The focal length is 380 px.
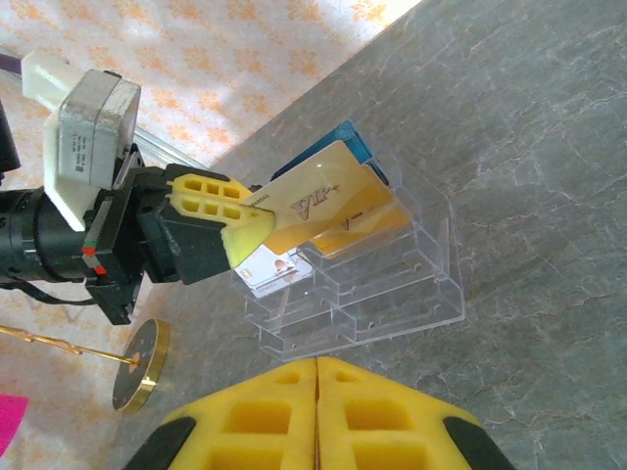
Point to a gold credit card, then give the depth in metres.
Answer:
(315,199), 0.241 metres

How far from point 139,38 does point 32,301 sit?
0.492 meters

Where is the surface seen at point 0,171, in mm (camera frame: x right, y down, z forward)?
(-184, -35, 220)

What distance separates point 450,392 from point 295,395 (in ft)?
0.683

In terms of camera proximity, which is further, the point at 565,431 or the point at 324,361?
the point at 565,431

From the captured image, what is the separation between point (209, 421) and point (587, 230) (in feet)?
0.799

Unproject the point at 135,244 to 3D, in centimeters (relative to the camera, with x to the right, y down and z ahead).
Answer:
(-10.3, 0.7, 21.6)

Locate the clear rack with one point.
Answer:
(431, 295)

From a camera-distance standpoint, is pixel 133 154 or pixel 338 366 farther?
pixel 133 154

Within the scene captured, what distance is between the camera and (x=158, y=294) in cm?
76.7

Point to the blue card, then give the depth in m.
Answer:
(350, 133), 0.265 m

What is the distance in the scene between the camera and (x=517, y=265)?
0.812ft

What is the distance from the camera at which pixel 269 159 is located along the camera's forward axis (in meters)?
0.638

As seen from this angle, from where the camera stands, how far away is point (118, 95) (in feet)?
0.576

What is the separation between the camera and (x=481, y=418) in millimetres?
224

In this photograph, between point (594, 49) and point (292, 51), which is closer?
point (594, 49)

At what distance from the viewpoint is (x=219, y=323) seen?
51.8 cm

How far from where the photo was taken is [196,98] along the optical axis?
73.5 cm

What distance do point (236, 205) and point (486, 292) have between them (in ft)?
0.569

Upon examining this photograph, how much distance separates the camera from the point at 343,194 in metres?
0.242
